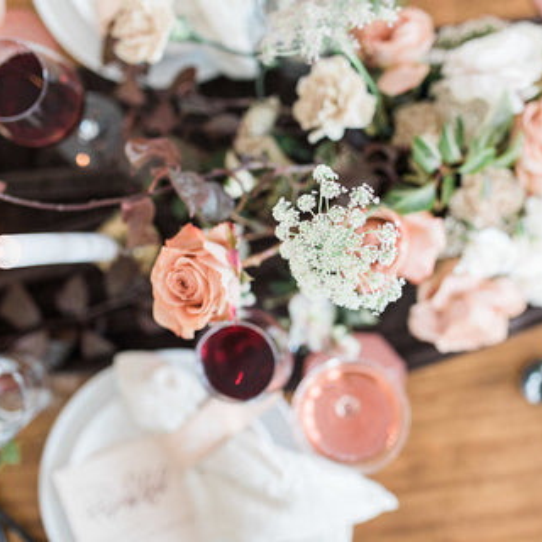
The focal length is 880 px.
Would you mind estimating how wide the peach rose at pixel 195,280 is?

About 6.6 cm.

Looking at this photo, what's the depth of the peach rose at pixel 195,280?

About 49.5 cm.

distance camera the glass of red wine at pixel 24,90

About 63.3 cm.

